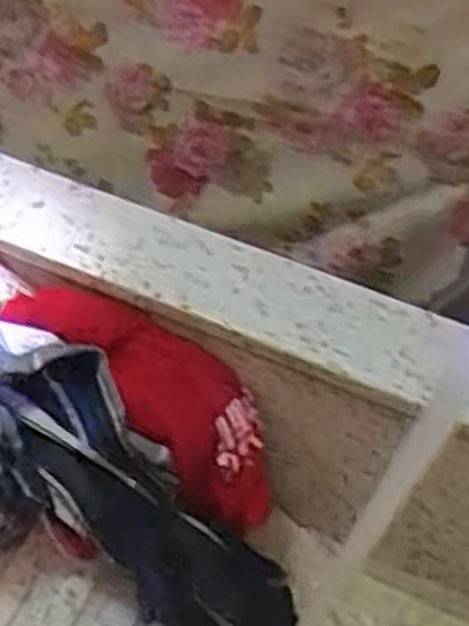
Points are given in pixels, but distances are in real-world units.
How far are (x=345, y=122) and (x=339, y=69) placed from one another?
4.4cm

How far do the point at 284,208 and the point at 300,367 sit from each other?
214mm

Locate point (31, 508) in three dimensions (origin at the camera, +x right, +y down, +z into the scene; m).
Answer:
(-0.116, 0.110, 0.522)

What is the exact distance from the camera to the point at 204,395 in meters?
0.58

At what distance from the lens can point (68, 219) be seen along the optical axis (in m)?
0.60

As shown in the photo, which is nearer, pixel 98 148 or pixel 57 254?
pixel 57 254

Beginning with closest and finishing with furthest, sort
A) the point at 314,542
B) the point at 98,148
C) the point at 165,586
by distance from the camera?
1. the point at 165,586
2. the point at 314,542
3. the point at 98,148

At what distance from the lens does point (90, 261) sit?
0.58m

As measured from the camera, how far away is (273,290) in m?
0.59

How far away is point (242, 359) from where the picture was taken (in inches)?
23.08

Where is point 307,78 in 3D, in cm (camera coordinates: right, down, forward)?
(5.4, -17.3, 64.9)

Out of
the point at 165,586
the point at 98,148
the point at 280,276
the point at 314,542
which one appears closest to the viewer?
the point at 165,586

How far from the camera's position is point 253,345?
572 millimetres

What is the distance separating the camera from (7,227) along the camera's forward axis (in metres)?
0.60

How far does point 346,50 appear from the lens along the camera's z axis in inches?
24.66

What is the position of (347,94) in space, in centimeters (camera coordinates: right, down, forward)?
(8.4, -16.0, 65.0)

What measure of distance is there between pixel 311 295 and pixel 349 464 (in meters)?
0.12

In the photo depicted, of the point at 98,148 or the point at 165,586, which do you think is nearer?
the point at 165,586

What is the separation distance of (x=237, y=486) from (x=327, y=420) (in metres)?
0.07

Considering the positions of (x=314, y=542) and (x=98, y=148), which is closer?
(x=314, y=542)

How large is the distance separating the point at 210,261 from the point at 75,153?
0.26 meters

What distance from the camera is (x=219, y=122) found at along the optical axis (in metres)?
0.71

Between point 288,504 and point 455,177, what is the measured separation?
0.27 metres
